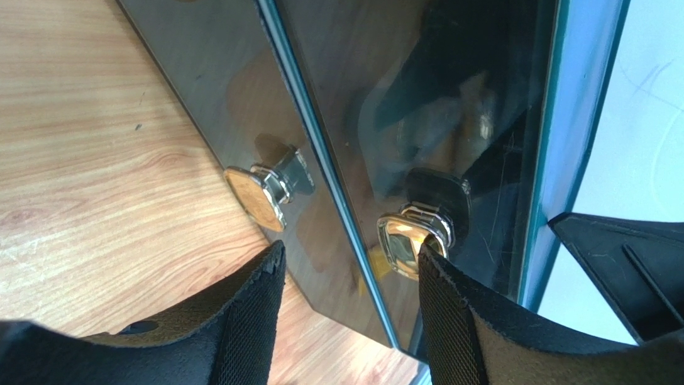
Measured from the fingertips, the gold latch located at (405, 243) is 2.6 centimetres away.
